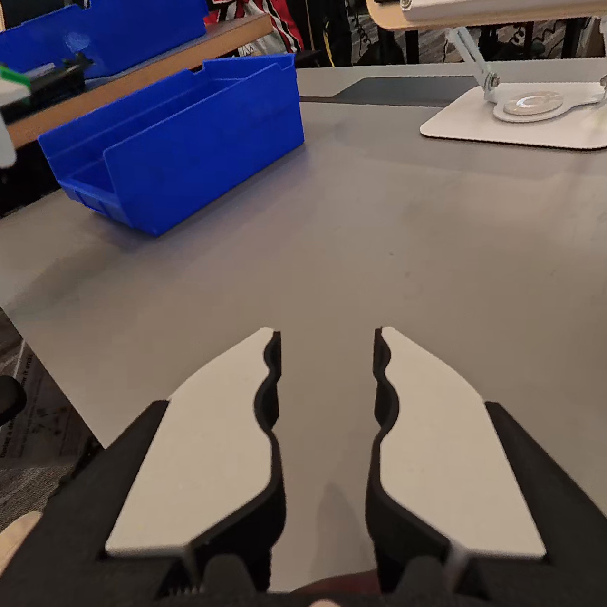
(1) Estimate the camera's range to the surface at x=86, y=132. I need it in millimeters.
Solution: 588 millimeters or so.
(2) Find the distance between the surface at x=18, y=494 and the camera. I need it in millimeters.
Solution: Estimated at 1167 millimeters.
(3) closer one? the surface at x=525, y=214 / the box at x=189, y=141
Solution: The surface at x=525, y=214 is in front.
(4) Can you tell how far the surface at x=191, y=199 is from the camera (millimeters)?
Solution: Maybe 503 millimeters.
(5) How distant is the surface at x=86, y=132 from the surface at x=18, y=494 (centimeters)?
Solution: About 115.9 centimeters, straight-line.
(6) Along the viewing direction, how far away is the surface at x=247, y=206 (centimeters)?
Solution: Somewhere near 49.1 centimeters.
